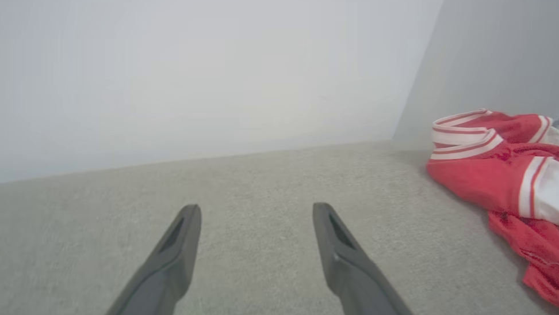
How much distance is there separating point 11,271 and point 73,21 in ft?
1.123

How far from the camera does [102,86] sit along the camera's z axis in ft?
1.417

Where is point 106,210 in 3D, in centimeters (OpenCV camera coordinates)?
(-17.3, 5.3, 27.0)

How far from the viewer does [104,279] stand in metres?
0.204

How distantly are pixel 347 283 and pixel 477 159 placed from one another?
35.3 centimetres

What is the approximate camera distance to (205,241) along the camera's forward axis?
246 millimetres

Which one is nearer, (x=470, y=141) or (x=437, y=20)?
(x=470, y=141)

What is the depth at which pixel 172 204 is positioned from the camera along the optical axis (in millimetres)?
286

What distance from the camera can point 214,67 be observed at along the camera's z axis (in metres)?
0.497

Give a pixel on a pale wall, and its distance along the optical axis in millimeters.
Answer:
(124, 51), 423 millimeters

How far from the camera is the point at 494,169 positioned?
0.328 meters

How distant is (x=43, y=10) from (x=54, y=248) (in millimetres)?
333

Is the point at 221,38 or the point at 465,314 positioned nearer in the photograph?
the point at 465,314

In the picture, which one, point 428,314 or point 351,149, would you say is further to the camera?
point 351,149

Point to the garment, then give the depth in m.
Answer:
(503,167), 0.326 m

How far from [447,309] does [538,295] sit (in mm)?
96

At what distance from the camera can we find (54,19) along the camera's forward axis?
0.365 meters

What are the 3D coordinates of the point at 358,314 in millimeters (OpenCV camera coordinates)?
(19, 37, 67)

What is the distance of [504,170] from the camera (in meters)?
0.321
